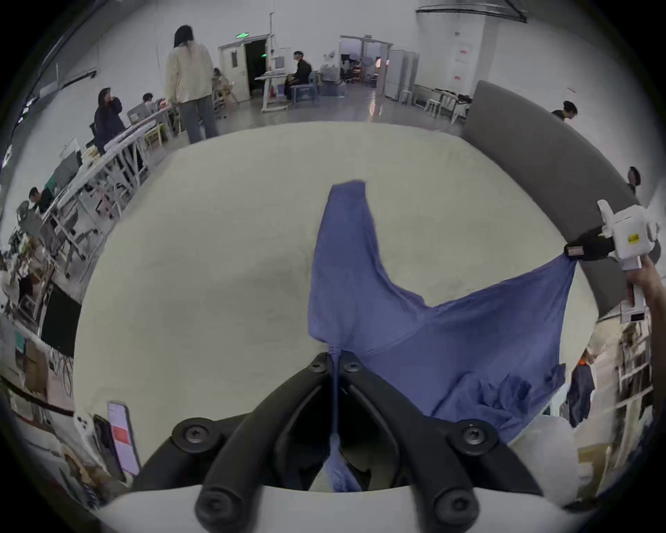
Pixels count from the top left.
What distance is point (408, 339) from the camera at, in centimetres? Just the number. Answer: 21.2
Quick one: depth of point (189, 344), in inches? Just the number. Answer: 10.9
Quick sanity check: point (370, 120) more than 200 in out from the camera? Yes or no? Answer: No.
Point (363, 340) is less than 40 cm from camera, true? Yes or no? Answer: Yes.
